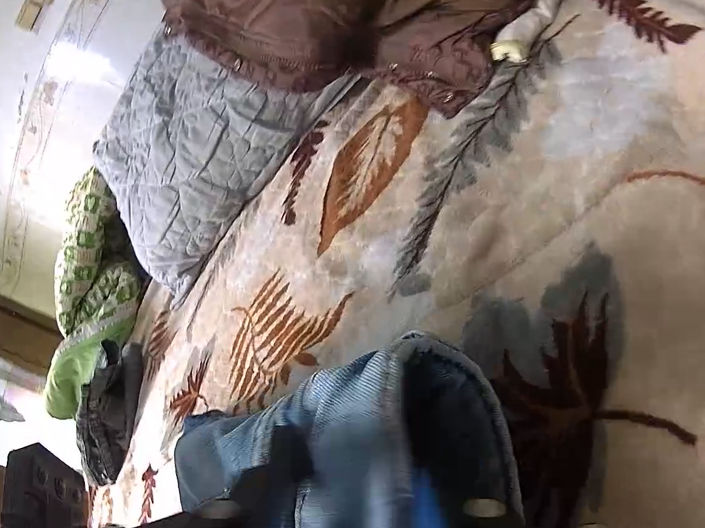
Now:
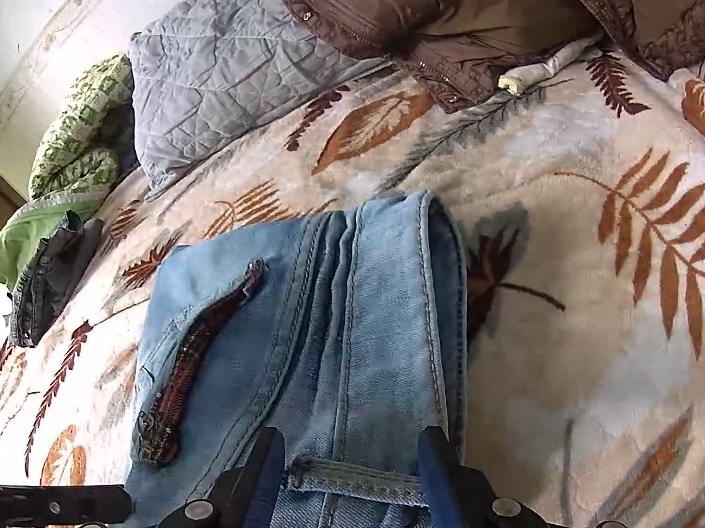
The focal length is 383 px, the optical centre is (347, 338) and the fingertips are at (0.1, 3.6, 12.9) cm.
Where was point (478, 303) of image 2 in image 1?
[573, 449]
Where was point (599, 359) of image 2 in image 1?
out of view
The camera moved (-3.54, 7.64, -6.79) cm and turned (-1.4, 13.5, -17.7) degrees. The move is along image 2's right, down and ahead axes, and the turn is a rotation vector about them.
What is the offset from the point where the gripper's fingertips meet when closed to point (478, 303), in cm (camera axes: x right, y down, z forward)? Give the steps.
Same point in image 1: (573, 449)
Lens distortion: too large to triangulate
Depth ≈ 20.0 cm
Right of the camera ≈ 7.1 cm
Down from the camera ≈ -1.9 cm
Offset = (right, down, depth) - fingertips = (7.1, -1.9, 20.0) - (0.1, 3.6, 12.9) = (7.0, -5.5, 7.1) cm
Is that point where the fingertips would close? no
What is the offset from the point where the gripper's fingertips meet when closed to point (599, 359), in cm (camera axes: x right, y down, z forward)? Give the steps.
Same point in image 1: out of view, so can't triangulate
Depth ≈ 15.3 cm
Right of the camera ≈ 12.0 cm
Down from the camera ≈ 1.0 cm
Offset = (right, down, depth) - fingertips = (12.0, 1.0, 15.3) - (0.1, 3.6, 12.9) = (11.9, -2.6, 2.4) cm
Is that point where the fingertips would close? no
